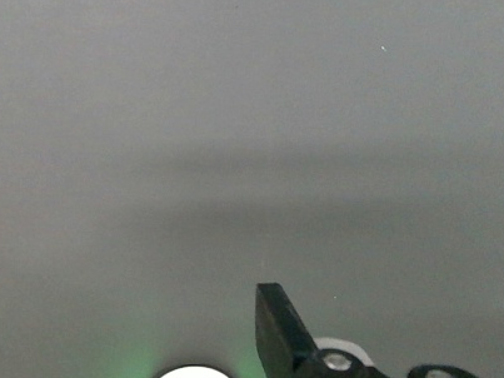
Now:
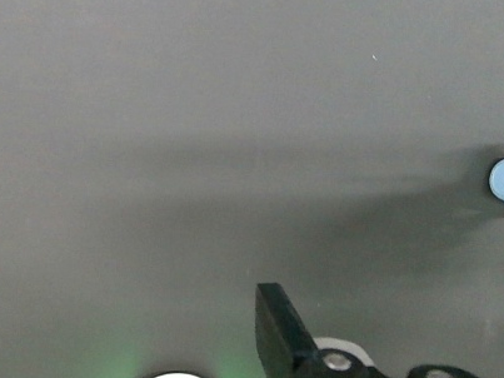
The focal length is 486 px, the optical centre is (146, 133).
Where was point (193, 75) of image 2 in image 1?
[202, 71]
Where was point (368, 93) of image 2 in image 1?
[378, 84]
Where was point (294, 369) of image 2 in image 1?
on the gripper
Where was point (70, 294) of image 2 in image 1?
[88, 288]
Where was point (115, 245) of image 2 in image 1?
[131, 239]
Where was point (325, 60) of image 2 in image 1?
[334, 52]
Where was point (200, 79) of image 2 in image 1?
[210, 74]
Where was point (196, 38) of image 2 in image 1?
[205, 34]
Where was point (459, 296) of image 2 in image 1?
[479, 287]
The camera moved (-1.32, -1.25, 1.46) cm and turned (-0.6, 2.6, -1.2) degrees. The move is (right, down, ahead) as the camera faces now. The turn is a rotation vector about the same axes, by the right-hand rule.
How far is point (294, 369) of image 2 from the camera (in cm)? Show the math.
Same point in image 1: it moves with the camera, so can't triangulate
Estimated depth ≈ 11.4 cm
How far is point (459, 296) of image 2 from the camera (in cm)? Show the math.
Same point in image 1: (479, 287)
Lens distortion: small
With the camera's turn undone = (479, 287) rotated by (0.6, -2.6, 1.2) degrees = (443, 284)
Disparity in x = 443 − 459 = -16 px
Pixels from centre = 443 − 146 = 297 px
Depth = (focal length × move right − pixels from centre × move ahead) ÷ disparity = (486 × (-1.32) − 297 × 1.46) ÷ (-16) = (-641.52 − 433.62) ÷ (-16) = -1075.14 ÷ (-16) = 67.2 cm
